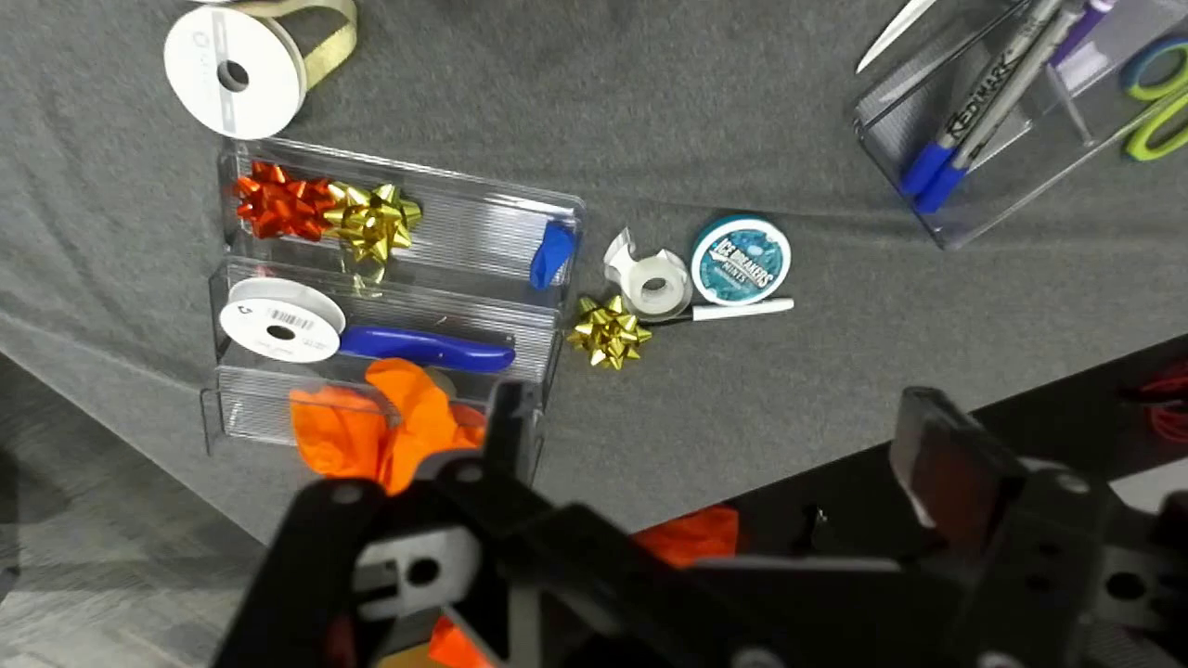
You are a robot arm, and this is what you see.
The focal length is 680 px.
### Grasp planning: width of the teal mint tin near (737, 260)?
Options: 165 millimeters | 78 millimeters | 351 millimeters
78 millimeters

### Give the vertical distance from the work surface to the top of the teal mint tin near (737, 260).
18 millimeters

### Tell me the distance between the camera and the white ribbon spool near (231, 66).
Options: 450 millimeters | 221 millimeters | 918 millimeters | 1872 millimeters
450 millimeters

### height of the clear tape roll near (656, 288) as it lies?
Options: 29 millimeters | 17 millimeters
17 millimeters

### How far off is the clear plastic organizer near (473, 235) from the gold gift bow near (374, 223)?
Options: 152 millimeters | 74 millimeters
74 millimeters

